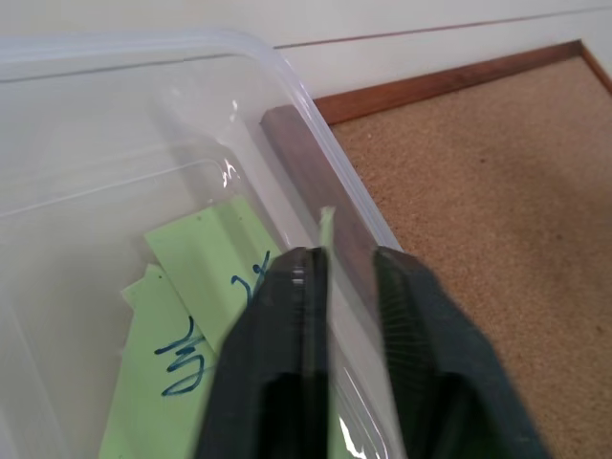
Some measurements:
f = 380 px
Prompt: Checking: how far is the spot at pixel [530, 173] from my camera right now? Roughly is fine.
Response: The camera is 28 cm from the spot at pixel [530, 173].

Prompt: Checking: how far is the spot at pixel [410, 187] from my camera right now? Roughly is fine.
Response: I'd say 22 cm.

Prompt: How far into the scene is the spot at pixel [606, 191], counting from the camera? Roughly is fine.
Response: The camera is 31 cm from the spot at pixel [606, 191].

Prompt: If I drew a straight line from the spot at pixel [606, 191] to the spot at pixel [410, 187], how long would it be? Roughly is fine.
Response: The distance is about 20 cm.

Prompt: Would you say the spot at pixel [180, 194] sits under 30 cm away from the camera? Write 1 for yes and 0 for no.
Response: 1

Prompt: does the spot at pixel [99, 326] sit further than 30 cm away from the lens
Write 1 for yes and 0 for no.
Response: 0

